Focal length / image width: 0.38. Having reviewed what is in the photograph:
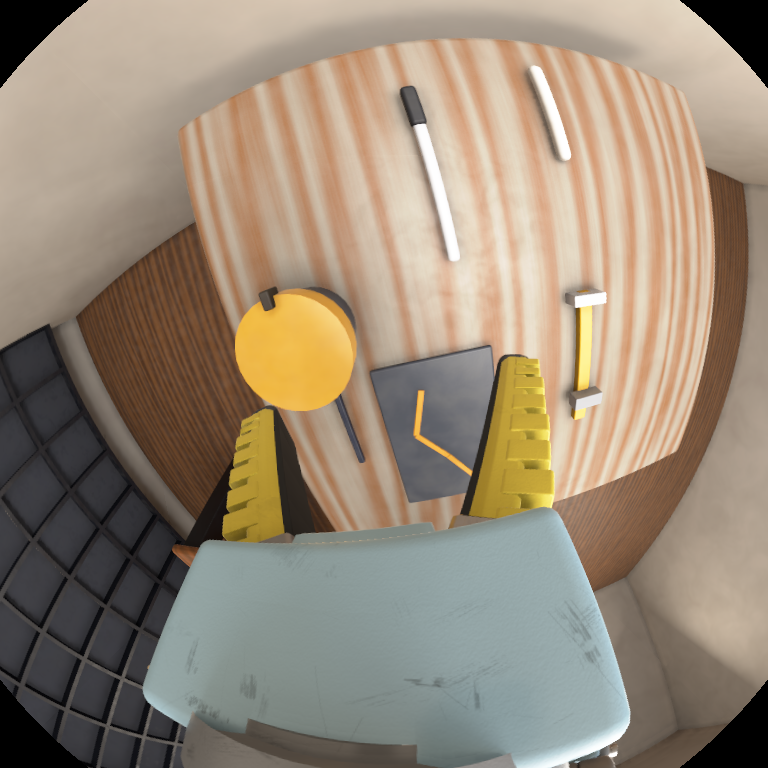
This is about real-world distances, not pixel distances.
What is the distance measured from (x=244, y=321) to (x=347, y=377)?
112 mm

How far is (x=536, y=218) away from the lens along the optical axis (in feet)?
0.903

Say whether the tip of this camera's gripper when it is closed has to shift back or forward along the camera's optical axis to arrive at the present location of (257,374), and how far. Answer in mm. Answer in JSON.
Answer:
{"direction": "forward", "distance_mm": 130}

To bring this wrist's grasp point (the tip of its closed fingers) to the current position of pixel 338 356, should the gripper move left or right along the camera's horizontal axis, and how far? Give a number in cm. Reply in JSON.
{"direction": "left", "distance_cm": 4.3}

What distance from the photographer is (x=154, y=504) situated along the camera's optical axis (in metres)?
1.481

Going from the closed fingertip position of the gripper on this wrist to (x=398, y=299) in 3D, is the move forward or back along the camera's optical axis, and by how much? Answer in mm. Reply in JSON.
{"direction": "forward", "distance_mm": 191}

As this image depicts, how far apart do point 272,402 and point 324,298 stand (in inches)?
4.68

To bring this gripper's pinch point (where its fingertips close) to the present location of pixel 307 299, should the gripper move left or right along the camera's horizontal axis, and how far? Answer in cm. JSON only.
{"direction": "left", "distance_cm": 6.8}

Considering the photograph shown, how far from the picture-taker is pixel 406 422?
399mm

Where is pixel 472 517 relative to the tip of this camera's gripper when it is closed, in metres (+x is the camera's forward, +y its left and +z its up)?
(-0.084, -0.017, -0.018)

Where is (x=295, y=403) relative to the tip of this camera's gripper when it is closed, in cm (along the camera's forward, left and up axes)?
(14.5, 9.1, -0.9)

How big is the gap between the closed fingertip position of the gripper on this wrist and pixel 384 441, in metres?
0.295

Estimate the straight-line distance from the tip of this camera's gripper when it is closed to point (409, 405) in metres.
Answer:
0.249

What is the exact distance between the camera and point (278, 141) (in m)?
0.241

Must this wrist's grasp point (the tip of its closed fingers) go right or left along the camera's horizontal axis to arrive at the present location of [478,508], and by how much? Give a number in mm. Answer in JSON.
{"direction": "right", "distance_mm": 20}

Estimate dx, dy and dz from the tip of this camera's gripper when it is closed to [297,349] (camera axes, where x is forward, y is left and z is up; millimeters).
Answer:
(118, 81, 42)

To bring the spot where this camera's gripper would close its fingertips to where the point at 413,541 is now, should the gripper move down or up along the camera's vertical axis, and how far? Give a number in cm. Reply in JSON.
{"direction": "down", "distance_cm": 1.7}

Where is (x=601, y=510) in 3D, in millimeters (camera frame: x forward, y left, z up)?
(1674, -1686, -981)

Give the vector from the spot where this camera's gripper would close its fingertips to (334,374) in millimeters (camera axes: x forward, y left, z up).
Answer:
(128, 48, 20)

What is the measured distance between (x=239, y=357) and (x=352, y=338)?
0.115 meters
